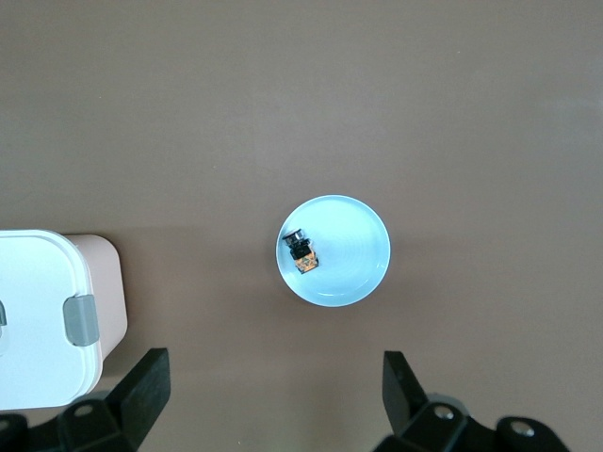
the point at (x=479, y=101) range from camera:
0.576 m.
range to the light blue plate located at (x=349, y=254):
0.608 m.
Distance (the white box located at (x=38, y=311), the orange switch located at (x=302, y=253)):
0.363 m.
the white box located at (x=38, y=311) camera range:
0.459 m.
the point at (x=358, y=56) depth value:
0.568 m.
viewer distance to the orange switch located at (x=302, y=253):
0.578 m.
